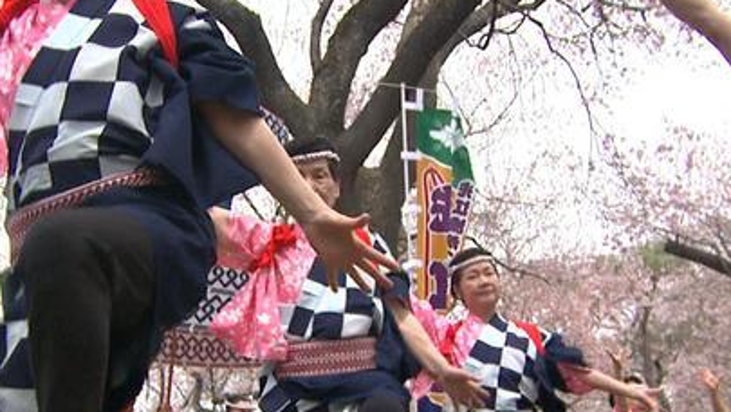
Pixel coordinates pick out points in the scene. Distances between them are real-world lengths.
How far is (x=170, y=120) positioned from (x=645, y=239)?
2040cm

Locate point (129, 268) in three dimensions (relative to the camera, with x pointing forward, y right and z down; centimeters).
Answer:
(263, -48, 13)

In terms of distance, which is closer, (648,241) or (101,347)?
(101,347)

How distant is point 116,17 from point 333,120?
7.70 meters

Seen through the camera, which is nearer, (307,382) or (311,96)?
(307,382)

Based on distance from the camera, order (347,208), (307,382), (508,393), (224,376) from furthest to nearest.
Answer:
(224,376)
(347,208)
(508,393)
(307,382)

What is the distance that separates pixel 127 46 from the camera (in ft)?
9.69

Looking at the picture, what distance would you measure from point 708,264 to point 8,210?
18.5 m

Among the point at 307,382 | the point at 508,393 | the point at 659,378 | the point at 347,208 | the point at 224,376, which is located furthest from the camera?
the point at 659,378

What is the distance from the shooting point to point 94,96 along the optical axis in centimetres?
287

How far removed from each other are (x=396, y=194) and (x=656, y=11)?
450cm

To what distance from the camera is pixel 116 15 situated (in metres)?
3.05

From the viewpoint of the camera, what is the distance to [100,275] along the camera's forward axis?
8.32ft

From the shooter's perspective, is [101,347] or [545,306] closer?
[101,347]

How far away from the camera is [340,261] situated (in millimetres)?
2959

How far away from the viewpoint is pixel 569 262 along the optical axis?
25.0 metres

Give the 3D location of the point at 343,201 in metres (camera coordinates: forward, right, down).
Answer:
(10.33, -0.17, -0.04)

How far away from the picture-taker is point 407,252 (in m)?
11.1

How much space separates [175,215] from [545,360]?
4150 mm

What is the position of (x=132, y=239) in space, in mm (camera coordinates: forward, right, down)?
(2638, -472, 68)

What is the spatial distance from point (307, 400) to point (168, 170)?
8.88ft

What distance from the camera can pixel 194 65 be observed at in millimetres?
3021

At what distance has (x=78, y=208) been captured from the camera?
8.85 feet
